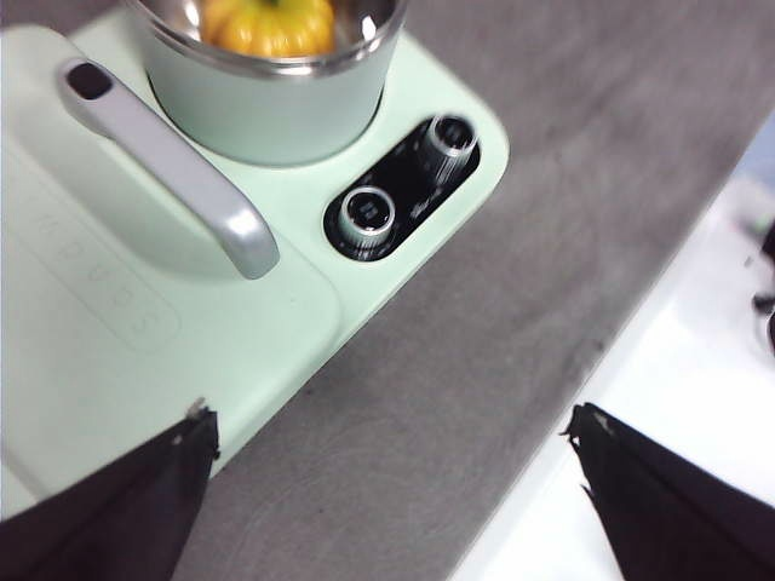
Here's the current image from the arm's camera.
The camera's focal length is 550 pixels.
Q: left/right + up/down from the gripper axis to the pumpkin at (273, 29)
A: Left: 7.0 centimetres / up: 10.0 centimetres.
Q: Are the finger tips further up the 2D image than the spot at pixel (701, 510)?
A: Yes.
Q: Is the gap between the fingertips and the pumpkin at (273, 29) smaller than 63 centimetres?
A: Yes.
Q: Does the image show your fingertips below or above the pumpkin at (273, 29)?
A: Below.
